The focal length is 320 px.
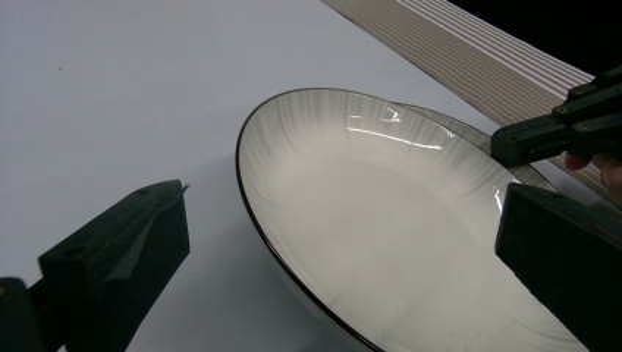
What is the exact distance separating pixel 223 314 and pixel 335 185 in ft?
0.32

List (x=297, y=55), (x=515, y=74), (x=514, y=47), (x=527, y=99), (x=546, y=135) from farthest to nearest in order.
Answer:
1. (x=514, y=47)
2. (x=515, y=74)
3. (x=527, y=99)
4. (x=297, y=55)
5. (x=546, y=135)

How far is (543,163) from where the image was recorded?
0.30 metres

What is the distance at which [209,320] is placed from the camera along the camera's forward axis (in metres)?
0.15

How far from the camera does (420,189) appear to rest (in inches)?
8.81

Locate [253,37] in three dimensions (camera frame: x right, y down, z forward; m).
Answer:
(-0.064, -0.152, 0.348)

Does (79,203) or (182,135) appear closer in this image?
(79,203)

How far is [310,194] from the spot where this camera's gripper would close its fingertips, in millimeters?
79

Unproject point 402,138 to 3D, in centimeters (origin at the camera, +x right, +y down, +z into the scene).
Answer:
(6.8, -2.8, 23.9)

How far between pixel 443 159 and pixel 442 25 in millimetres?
364

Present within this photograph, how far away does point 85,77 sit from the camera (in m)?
0.25

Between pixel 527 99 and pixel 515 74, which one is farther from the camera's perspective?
pixel 515 74

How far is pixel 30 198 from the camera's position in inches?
6.68

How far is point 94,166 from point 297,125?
0.13 metres

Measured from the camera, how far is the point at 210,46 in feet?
1.04

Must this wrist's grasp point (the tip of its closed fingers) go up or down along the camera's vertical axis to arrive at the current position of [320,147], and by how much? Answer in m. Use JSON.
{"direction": "up", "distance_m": 0.027}

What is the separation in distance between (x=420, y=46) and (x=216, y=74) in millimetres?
281

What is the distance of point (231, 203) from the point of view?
0.649ft

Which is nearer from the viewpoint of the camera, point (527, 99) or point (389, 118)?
point (389, 118)

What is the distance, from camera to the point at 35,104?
21.6cm

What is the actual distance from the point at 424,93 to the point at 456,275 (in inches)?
8.64

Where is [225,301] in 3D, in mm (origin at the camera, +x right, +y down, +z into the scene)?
(-43, 62, 157)

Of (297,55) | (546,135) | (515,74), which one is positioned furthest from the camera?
(515,74)

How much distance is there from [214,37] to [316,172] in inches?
8.60

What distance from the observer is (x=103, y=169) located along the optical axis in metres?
0.19

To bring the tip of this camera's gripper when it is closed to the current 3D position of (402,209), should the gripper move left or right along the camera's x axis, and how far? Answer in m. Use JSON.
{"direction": "right", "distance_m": 0.051}

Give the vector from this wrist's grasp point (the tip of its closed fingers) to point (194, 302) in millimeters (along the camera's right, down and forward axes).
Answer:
(-66, 54, 40)
